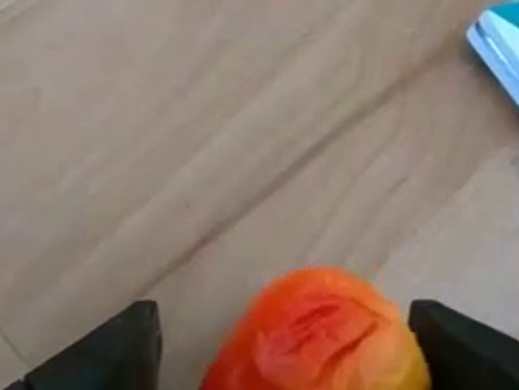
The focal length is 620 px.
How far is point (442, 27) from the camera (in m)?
0.142
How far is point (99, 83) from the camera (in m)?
0.128
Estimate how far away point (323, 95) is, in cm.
13.2
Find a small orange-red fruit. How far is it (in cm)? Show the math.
Position in the image: (313, 365)
Edge pixels: (207, 369), (425, 362)
Apparent size = sqrt((425 - 207)**2 + (369 - 362)**2) = 218 px
Actual size ~ 3.2 cm
Distance = focal length * actual size / apparent size = 620 * 3.2 / 218 = 9.1 cm
